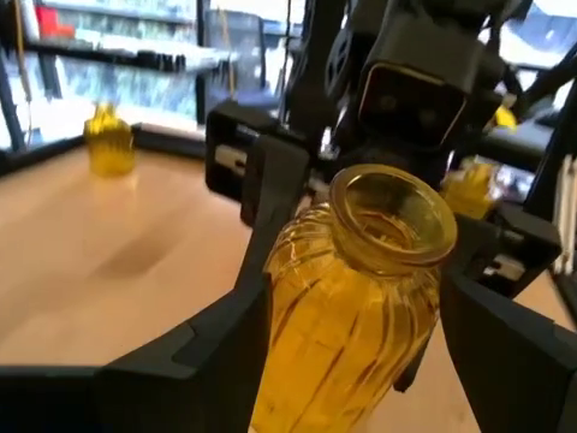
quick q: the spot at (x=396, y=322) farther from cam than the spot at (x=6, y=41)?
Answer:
No.
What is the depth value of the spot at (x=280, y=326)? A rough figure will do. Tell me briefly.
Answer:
The spot at (x=280, y=326) is at a depth of 11 centimetres.
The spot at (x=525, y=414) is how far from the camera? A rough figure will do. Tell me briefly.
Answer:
In camera coordinates, the spot at (x=525, y=414) has a depth of 7 centimetres.
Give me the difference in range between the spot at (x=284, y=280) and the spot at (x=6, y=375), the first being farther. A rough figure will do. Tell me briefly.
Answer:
The depth of the spot at (x=284, y=280) exceeds that of the spot at (x=6, y=375) by 7 centimetres.
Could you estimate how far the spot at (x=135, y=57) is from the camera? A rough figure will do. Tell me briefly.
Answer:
The spot at (x=135, y=57) is at a depth of 192 centimetres.
